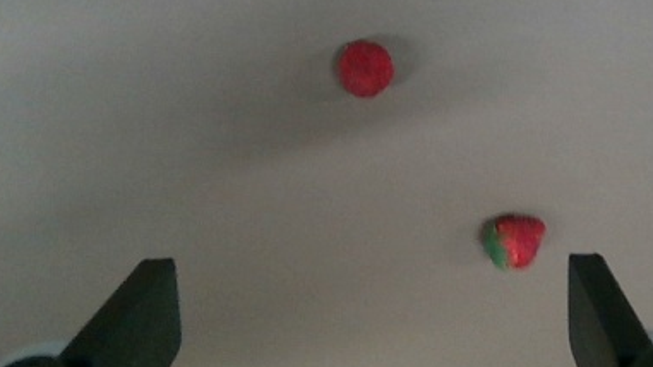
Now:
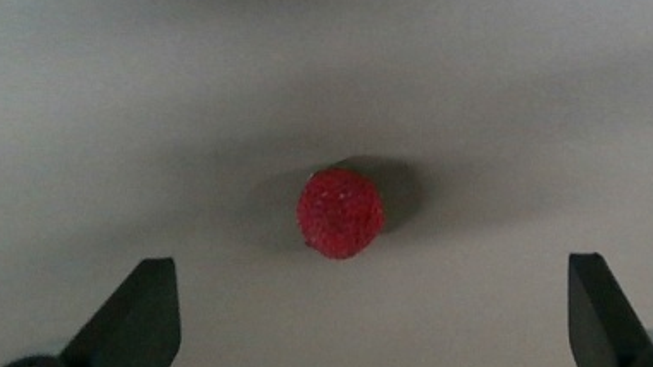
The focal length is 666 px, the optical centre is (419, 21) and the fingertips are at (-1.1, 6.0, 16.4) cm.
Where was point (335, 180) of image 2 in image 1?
[359, 50]
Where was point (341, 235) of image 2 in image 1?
[367, 82]
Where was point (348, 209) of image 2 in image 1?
[368, 66]
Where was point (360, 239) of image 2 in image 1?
[382, 84]
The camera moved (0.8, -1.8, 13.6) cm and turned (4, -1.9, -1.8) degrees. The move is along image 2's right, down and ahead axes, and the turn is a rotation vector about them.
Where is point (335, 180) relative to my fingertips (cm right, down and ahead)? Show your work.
In image 1: (359, 50)
Lens distortion: small
Corrected for the turn = (359, 50) rotated by (-4, 1.9, 1.8) degrees = (379, 95)
Disparity in y = 95 - 180 = -85 px
Pixels from centre = 95 - 21 = 74 px
Depth = (focal length * move down - pixels from centre * move ahead) / disparity = (666 * (-1.8) - 74 * 13.6) / (-85) = (-1198.8 - 1006.4) / (-85) = -2205.2 / (-85) = 25.9 cm
Right of the camera = (x - centre x) * depth / focal length = (335 - 419) * 25.9 / 666 = -3.3 cm
Down from the camera = (y - centre y) * depth / focal length = (180 - 21) * 25.9 / 666 = 6.2 cm
From the fingertips = (right, down, depth) - fingertips = (-3.3, 6.2, 25.9) - (-1.1, 6.0, 16.4) = (-2.2, 0.2, 9.5) cm
Between the fingers? no
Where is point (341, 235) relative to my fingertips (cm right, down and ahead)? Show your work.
In image 1: (367, 82)
Lens distortion: small
Corrected for the turn = (367, 82) rotated by (-4, 1.9, 1.8) degrees = (386, 128)
Disparity in y = 128 - 235 = -107 px
Pixels from centre = 128 - 21 = 107 px
Depth = (focal length * move down - pixels from centre * move ahead) / disparity = (666 * (-1.8) - 107 * 13.6) / (-107) = (-1198.8 - 1455.2) / (-107) = -2654 / (-107) = 24.8 cm
Right of the camera = (x - centre x) * depth / focal length = (341 - 419) * 24.8 / 666 = -2.9 cm
Down from the camera = (y - centre y) * depth / focal length = (235 - 21) * 24.8 / 666 = 8.0 cm
From the fingertips = (right, down, depth) - fingertips = (-2.9, 8.0, 24.8) - (-1.1, 6.0, 16.4) = (-1.8, 2.0, 8.4) cm
Between the fingers? no
